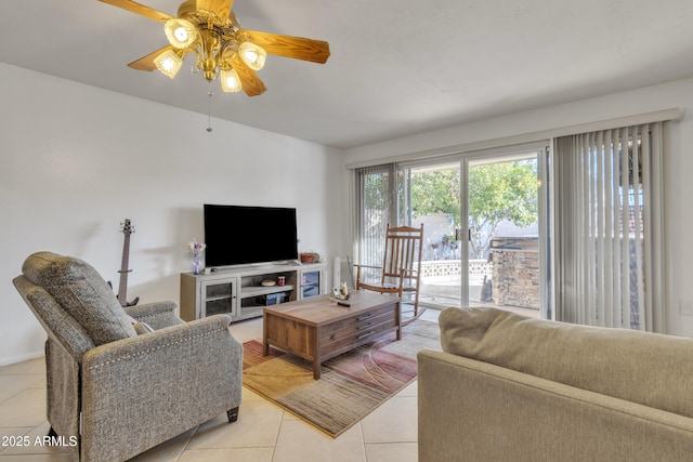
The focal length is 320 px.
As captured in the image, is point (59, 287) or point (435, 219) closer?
point (59, 287)

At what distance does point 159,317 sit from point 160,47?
186cm

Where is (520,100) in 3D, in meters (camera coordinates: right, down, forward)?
(1.70, -1.28, 3.18)

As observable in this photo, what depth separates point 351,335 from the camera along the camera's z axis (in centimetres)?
258

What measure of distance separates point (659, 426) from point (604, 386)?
4.3 inches

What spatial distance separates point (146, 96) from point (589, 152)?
432 centimetres

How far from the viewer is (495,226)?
12.6 feet

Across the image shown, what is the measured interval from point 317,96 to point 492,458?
3.02 meters

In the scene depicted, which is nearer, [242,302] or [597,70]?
[597,70]

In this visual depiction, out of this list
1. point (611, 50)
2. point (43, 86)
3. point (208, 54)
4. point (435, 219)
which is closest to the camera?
point (208, 54)

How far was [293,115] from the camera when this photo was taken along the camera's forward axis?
11.9ft

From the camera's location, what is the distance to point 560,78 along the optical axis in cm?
271

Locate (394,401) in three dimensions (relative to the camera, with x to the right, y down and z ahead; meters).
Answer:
(0.30, 1.08, 2.05)

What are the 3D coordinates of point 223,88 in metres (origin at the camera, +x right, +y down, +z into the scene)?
(-0.76, -0.88, 2.01)

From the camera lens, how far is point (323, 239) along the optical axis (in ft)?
16.4

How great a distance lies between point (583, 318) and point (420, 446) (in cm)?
306

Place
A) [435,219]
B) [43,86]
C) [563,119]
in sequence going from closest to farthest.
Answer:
[43,86] → [563,119] → [435,219]

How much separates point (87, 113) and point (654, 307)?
5263 mm

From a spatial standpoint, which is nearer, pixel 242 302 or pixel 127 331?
pixel 127 331

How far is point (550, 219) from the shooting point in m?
3.41

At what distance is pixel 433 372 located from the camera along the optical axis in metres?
0.90

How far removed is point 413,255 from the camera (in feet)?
13.6

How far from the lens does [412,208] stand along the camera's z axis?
4637mm
